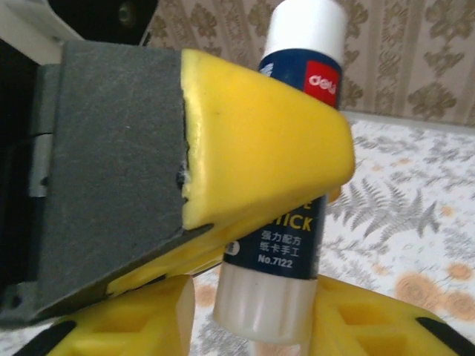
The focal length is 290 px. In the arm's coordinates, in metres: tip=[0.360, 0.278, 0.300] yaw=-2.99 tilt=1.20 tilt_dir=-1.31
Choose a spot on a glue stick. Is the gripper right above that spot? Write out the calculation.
Glue stick: at (269, 267)
Where the gripper would land: (243, 288)
Offset right in the picture ~ 0.014 m
Offset up in the picture ~ -0.009 m, after correcting for the viewing angle (in raw pixels, the point is above the landing spot)
Picture right, in the arm's axes = (cos(yaw), sin(yaw)) = (cos(-2.99), sin(-2.99)) = (-0.989, -0.151)
Picture up, in the arm's axes = (-sin(yaw), cos(yaw)) = (0.151, -0.989)
Move = offset right * picture right + offset up * picture up = 0.014 * (-0.989, -0.151) + (-0.009) * (0.151, -0.989) = (-0.015, 0.007) m
New position = tip + move = (0.360, 0.278) + (-0.015, 0.007) = (0.345, 0.285) m
Distance to move = sqrt((-0.015)**2 + 0.007**2) = 0.017 m
Lined up (within 0.02 m)? 0.017 < 0.02, so yes
